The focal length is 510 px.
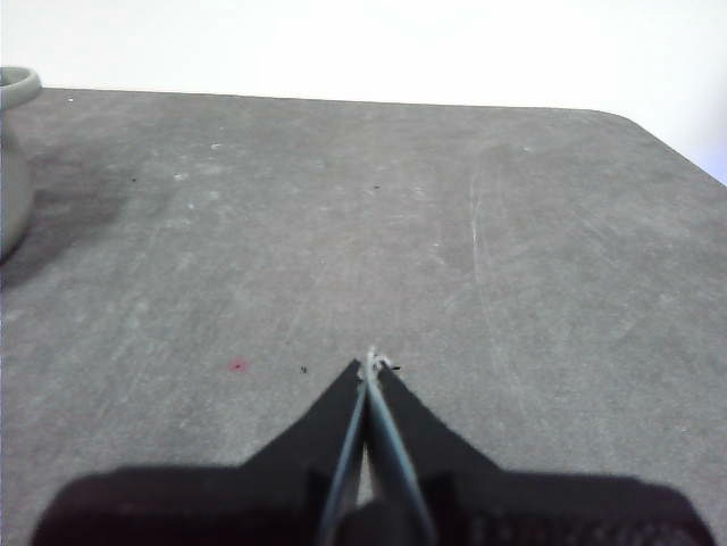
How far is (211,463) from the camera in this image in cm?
23.8

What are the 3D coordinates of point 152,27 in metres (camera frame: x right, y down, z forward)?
(-0.280, -0.311, 0.657)

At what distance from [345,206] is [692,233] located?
31.0cm

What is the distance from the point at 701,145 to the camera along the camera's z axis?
0.78 meters

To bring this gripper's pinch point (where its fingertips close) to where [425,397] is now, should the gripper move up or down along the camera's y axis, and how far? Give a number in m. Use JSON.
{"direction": "down", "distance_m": 0.043}

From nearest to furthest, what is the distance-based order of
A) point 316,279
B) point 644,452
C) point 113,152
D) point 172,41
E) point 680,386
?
point 644,452, point 680,386, point 316,279, point 113,152, point 172,41

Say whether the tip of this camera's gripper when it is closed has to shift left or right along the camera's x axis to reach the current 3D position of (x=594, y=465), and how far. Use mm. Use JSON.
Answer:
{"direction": "right", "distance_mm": 108}

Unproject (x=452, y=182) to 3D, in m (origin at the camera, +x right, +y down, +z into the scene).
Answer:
(0.081, -0.090, 0.520)

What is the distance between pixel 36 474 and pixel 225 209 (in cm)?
25.9

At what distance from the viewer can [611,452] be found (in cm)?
25.8

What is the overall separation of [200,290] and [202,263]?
0.112 feet

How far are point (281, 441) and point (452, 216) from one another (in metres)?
0.39

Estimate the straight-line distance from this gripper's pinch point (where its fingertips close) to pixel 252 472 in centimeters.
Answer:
7.8

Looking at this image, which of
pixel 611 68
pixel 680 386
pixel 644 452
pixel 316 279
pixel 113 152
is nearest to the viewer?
pixel 644 452

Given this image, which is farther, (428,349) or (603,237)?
(603,237)

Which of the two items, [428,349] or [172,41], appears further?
[172,41]

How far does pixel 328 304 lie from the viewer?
13.49 inches

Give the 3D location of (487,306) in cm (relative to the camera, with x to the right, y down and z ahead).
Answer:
(7.9, 2.4, 35.1)

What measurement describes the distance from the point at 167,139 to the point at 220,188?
143 millimetres

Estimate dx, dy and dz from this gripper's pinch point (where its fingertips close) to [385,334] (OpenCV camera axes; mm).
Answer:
(8, 14, 186)

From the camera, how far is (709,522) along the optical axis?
229mm

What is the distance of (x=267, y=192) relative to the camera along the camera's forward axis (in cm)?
47.4

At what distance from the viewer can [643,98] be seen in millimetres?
737

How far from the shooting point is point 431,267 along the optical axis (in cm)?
38.7

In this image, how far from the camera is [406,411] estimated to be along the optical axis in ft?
0.33

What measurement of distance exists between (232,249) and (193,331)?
0.10 m

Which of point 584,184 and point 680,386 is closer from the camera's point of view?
point 680,386
